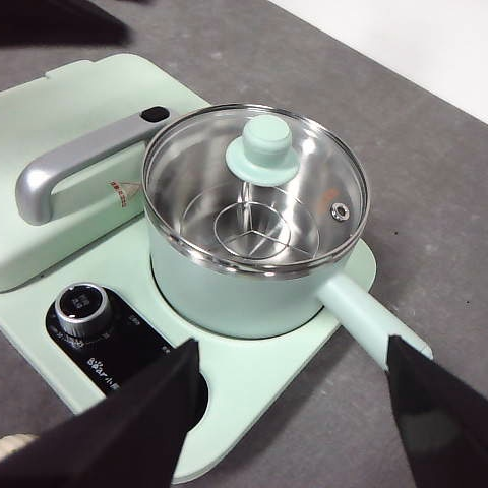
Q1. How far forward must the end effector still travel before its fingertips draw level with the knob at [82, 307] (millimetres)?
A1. approx. 168 millimetres

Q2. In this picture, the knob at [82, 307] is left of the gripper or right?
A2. left

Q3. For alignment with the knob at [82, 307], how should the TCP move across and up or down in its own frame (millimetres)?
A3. left 141 millimetres, down 80 millimetres

